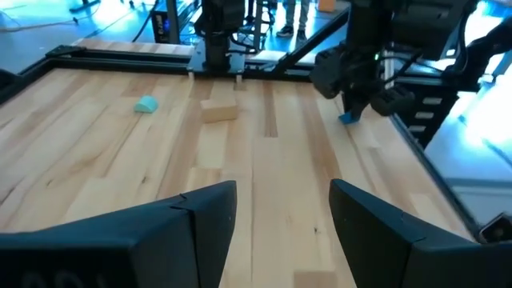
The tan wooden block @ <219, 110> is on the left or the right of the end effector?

left

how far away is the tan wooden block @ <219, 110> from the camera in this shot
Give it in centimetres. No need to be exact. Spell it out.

forty-six centimetres

